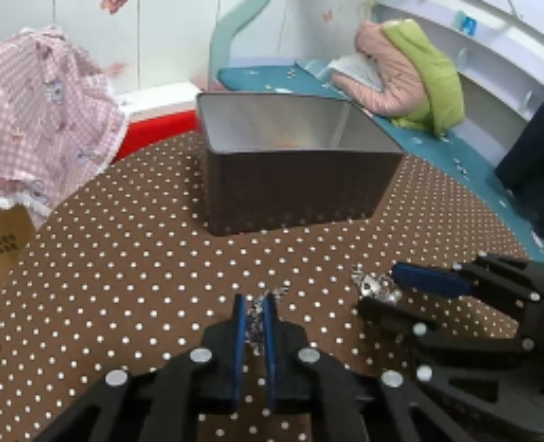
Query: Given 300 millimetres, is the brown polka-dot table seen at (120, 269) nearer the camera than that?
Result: yes
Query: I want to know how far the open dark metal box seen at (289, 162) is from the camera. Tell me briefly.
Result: 156 millimetres from the camera.
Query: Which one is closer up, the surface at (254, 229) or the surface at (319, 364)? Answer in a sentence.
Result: The surface at (319, 364) sits closer.
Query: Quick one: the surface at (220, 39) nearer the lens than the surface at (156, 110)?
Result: no
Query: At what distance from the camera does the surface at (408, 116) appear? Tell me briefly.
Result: Around 1125 millimetres.
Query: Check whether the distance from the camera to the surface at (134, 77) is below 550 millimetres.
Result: no
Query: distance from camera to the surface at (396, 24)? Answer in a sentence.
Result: That's 982 millimetres.
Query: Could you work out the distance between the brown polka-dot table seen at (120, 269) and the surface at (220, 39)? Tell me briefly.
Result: 1401 millimetres
